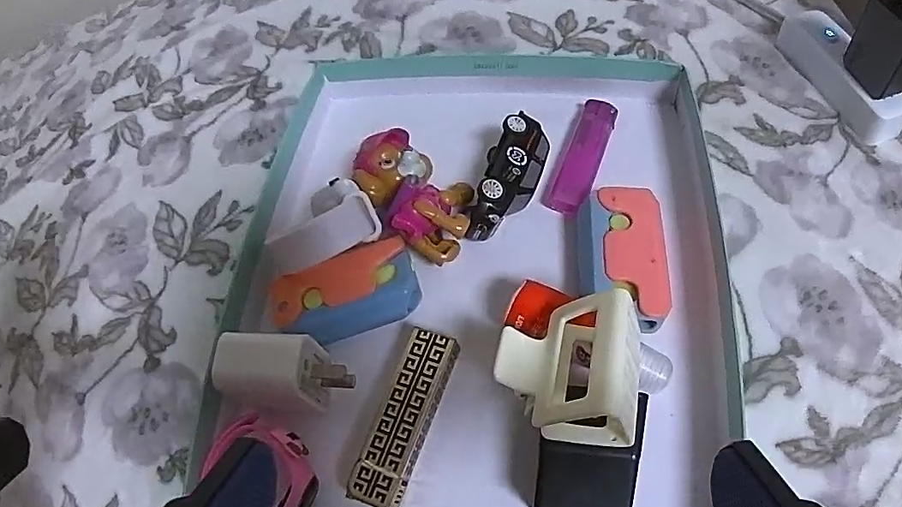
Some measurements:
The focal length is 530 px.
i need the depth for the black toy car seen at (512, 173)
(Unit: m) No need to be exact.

About 0.25 meters

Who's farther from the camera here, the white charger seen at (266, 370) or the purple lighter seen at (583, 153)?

The purple lighter

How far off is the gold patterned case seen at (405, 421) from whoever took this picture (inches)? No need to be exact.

About 8 inches

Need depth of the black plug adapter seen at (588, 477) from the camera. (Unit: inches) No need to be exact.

About 7 inches

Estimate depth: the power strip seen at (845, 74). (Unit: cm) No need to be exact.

About 28 centimeters

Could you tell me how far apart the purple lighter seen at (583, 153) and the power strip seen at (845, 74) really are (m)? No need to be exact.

About 0.21 meters

